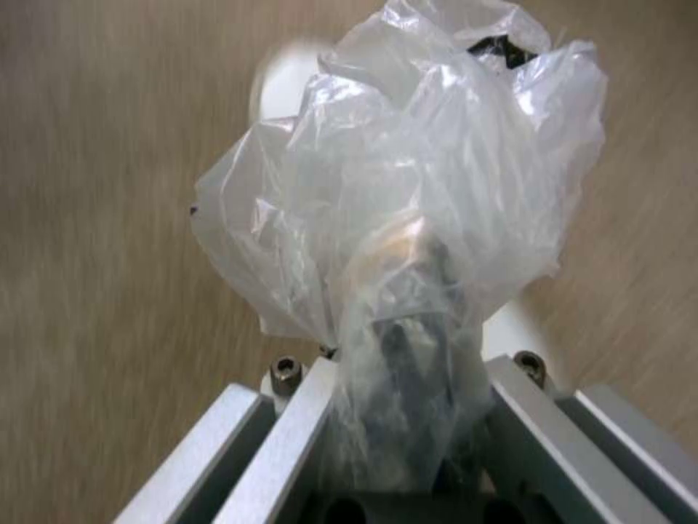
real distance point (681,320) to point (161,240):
38.9cm
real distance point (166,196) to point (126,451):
12.7cm
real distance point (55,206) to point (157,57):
12.4cm
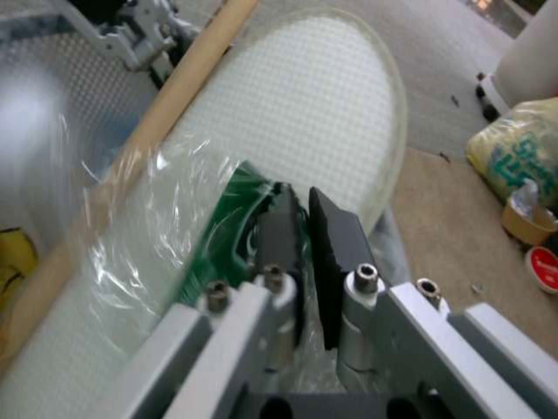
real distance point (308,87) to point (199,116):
5.8cm
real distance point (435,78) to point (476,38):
160.3cm
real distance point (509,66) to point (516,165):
68.7cm
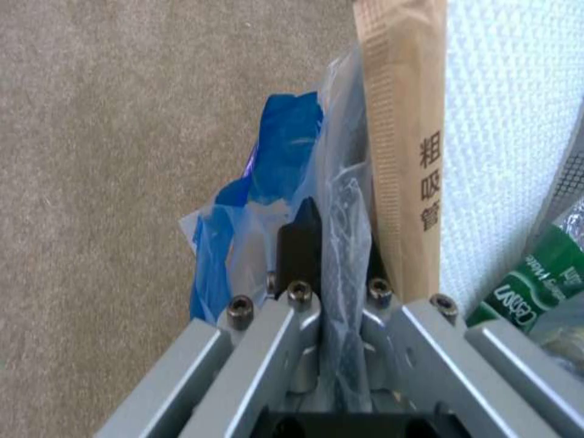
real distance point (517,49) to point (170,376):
13.3cm
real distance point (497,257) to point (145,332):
32.7cm
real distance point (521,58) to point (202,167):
35.8cm
